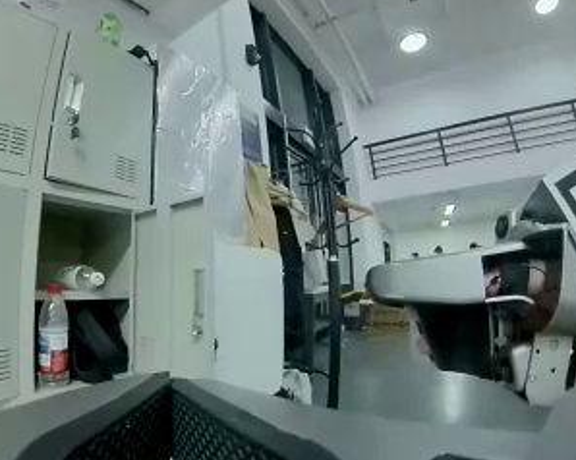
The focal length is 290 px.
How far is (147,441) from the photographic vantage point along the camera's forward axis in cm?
7.3

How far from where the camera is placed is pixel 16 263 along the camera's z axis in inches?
14.59

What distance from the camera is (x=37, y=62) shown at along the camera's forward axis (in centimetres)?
42.6

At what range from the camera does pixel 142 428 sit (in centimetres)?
7.0

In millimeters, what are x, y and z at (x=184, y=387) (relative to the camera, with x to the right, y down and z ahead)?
(-33, 57, 92)

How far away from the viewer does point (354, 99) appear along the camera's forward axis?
20.536 feet

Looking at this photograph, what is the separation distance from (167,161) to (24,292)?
20.42 inches

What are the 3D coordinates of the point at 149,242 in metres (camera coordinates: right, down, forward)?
(-0.316, 0.030, 0.624)

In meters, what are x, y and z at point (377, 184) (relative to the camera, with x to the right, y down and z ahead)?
(1.852, -0.909, 6.258)

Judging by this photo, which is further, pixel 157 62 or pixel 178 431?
pixel 157 62

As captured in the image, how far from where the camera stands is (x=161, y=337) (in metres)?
0.569

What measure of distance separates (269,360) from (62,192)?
2.606 ft

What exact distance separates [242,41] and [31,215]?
2387 millimetres

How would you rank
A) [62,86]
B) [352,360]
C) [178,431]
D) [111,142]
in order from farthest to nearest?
[352,360]
[111,142]
[62,86]
[178,431]

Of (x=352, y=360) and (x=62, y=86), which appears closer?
(x=62, y=86)

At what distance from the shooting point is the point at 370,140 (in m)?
6.263

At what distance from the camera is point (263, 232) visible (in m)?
1.286

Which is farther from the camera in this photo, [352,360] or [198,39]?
[352,360]

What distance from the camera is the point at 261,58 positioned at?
3.391 metres

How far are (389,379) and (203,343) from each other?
2.728m

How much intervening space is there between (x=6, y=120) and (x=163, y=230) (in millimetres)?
413

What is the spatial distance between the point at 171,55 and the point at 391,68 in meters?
5.780

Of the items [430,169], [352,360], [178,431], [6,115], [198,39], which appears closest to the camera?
[178,431]
